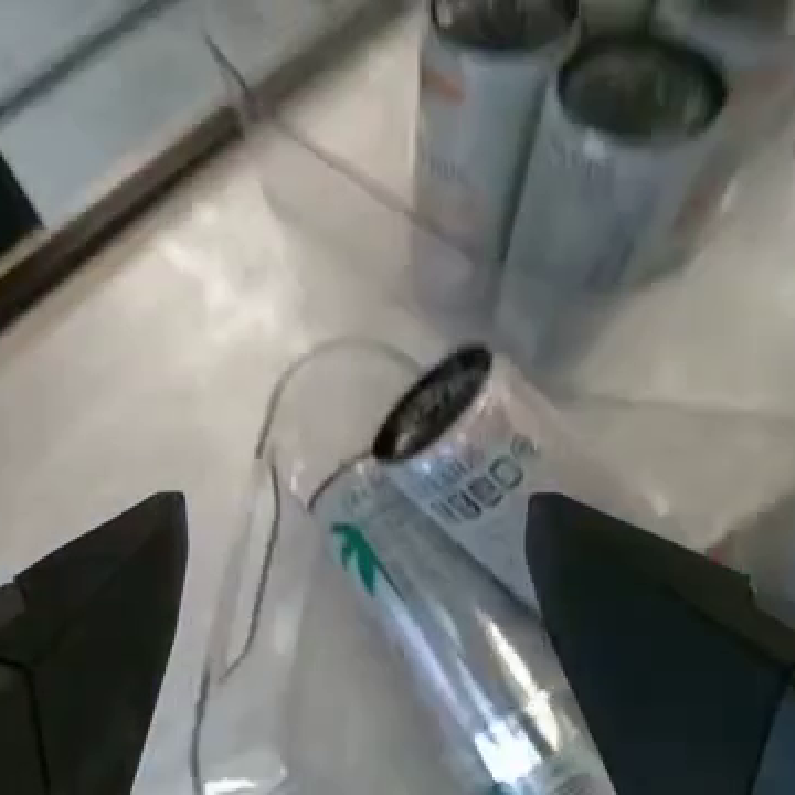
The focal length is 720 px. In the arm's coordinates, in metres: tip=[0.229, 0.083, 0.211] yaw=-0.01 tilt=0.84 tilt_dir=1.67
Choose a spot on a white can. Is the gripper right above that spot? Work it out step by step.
White can: at (634, 102)
Where the gripper would land: (392, 686)
Error right in the picture ≈ 0.087 m
Error up in the picture ≈ 0.154 m
Picture right, in the arm's axes = (cos(yaw), sin(yaw)) = (cos(-0.01), sin(-0.01)) = (1.000, -0.010)
Picture up, in the arm's axes = (-sin(yaw), cos(yaw)) = (0.010, 1.000)
Move = error right × picture right + error up × picture up = 0.087 × (1.000, -0.010) + 0.154 × (0.010, 1.000) = (0.089, 0.153) m
New position = tip + move = (0.229, 0.083) + (0.089, 0.153) = (0.318, 0.236) m
Distance to move = √(0.089² + 0.153²) = 0.177 m
Lined up (within 0.02 m)? 0.177 ≥ 0.02, so no
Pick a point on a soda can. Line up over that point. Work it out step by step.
Soda can: at (478, 451)
Where the gripper would land: (392, 686)
Error right in the picture ≈ 0.030 m
Error up in the picture ≈ 0.053 m
Picture right, in the arm's axes = (cos(yaw), sin(yaw)) = (cos(-0.01), sin(-0.01)) = (1.000, -0.010)
Picture up, in the arm's axes = (-sin(yaw), cos(yaw)) = (0.010, 1.000)
Move = error right × picture right + error up × picture up = 0.030 × (1.000, -0.010) + 0.053 × (0.010, 1.000) = (0.031, 0.053) m
New position = tip + move = (0.229, 0.083) + (0.031, 0.053) = (0.260, 0.136) m
Distance to move = √(0.031² + 0.053²) = 0.061 m
Lined up before the move (within 0.02 m)? 0.061 ≥ 0.02, so no
